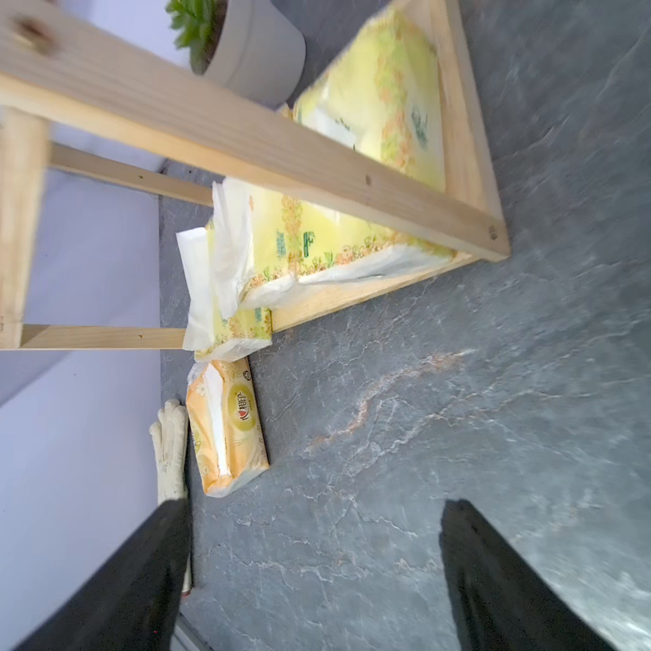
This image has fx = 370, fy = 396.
In the unaltered camera image, is the potted plant to the right or left of the gripper?
A. right
B. left
B.
To get farther from the potted plant, which way should the gripper slide sideways in the camera's view, left or right?
A. right
B. left
A.
